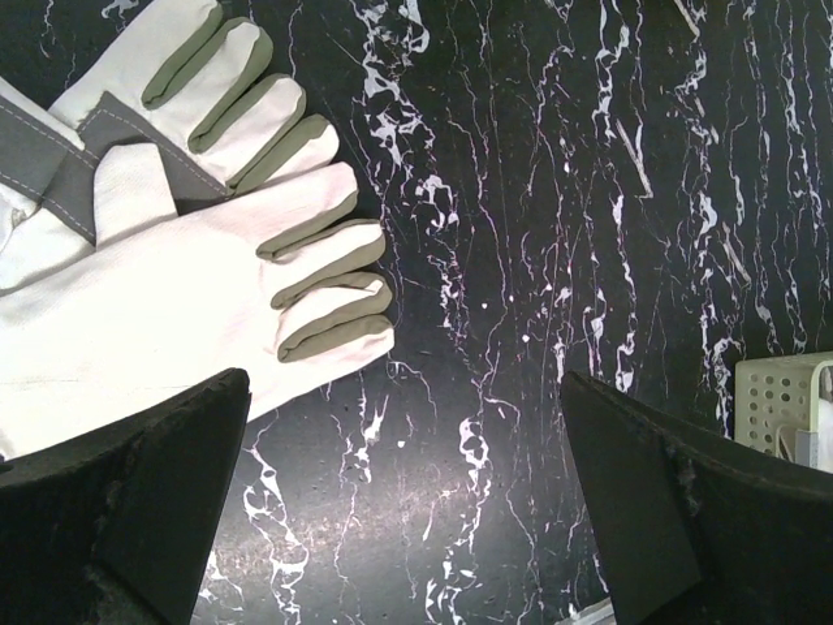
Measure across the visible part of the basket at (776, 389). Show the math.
True size ≈ 7.7 cm
Edges: (735, 396), (816, 408)
Size in pixels = √((816 − 735)² + (408 − 396)²) = 82 px
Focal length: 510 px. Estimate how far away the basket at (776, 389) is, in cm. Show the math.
Depth = focal length × true size ÷ size in pixels = 510 × 7.7 ÷ 82 = 47.9 cm
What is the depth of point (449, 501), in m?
0.401
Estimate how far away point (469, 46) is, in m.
0.400
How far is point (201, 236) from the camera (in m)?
0.302
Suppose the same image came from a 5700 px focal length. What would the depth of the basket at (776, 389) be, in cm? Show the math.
Depth = focal length × true size ÷ size in pixels = 5700 × 7.7 ÷ 82 = 535.2 cm
